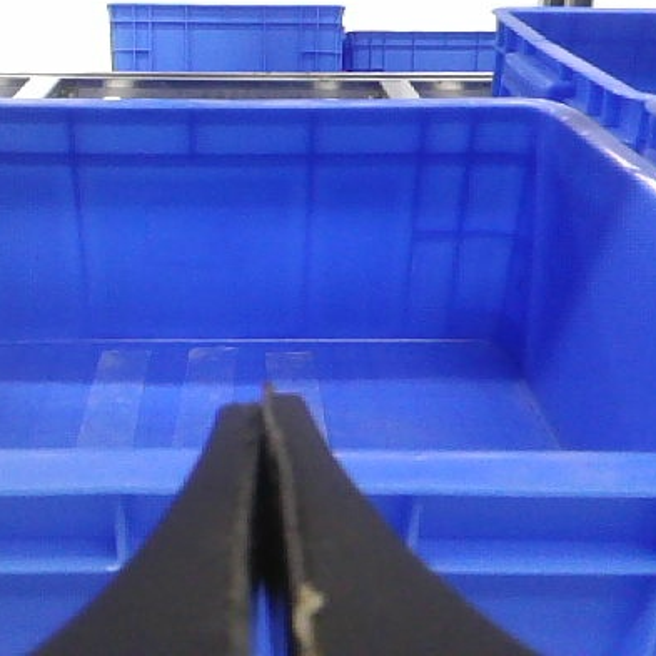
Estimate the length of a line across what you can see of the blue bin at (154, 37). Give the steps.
Actual size ~ 42.6 cm
Edge pixels: (112, 38), (343, 38)
Size in the image = 343 - 112 = 231 px
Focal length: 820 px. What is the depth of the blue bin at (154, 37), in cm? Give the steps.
Distance = focal length * actual size / size in the image = 820 * 42.6 / 231 = 151.2 cm
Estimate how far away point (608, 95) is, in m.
0.521
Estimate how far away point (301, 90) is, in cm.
116.5
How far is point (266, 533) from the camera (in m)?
0.095
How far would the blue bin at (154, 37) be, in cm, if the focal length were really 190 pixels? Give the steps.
Distance = focal length * actual size / size in the image = 190 * 42.6 / 231 = 35.0 cm
